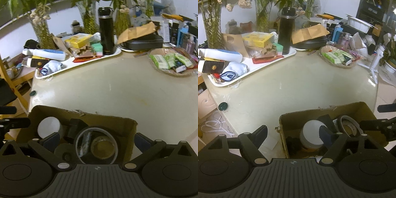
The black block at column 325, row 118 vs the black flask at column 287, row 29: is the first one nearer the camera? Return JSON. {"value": true}
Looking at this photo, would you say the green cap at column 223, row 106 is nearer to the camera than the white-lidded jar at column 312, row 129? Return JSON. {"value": false}
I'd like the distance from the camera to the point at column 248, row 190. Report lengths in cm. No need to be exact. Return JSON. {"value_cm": 3}
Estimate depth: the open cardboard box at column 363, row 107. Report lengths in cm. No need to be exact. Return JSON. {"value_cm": 27}
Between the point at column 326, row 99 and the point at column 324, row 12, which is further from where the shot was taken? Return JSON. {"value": "point at column 324, row 12"}
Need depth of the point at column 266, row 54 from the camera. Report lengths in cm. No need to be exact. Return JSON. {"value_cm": 42}
